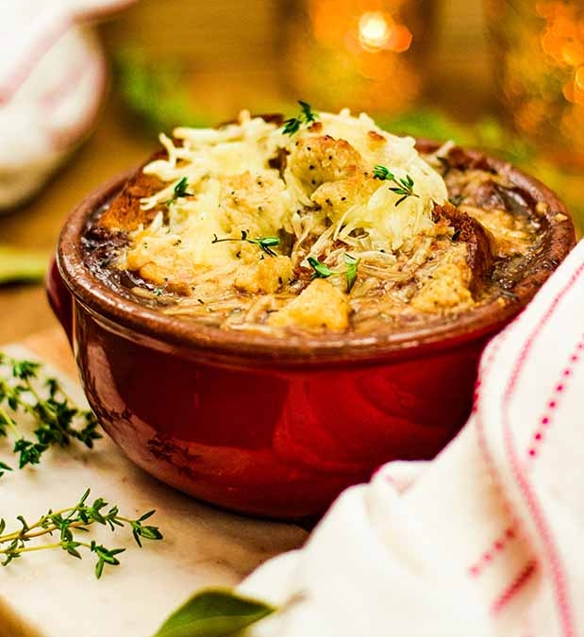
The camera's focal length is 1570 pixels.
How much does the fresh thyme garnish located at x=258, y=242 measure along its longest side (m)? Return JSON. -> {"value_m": 0.016}
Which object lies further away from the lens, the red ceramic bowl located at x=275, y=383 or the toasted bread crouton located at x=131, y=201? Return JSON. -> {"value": "toasted bread crouton"}
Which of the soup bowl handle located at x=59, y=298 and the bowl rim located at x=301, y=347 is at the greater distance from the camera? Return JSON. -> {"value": "soup bowl handle"}
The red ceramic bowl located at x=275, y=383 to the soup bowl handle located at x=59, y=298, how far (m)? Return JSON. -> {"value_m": 0.099}
